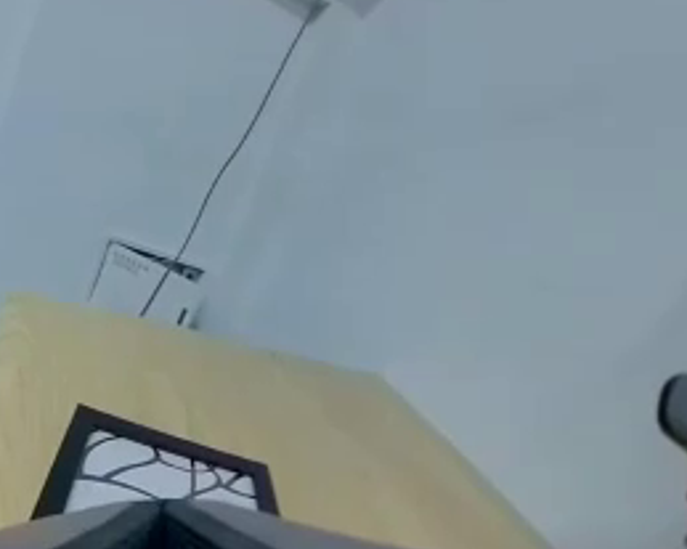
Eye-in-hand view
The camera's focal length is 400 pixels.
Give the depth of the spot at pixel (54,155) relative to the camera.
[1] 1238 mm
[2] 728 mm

2

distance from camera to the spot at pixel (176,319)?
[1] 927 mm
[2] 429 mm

1

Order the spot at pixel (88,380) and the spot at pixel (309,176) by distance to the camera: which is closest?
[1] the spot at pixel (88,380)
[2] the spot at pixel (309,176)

1

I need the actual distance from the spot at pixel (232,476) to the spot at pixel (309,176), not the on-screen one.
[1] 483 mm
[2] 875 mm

2

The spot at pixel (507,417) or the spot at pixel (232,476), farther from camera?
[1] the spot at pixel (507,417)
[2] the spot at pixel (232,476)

1

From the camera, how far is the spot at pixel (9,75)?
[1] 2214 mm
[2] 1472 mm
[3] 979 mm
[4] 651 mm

4

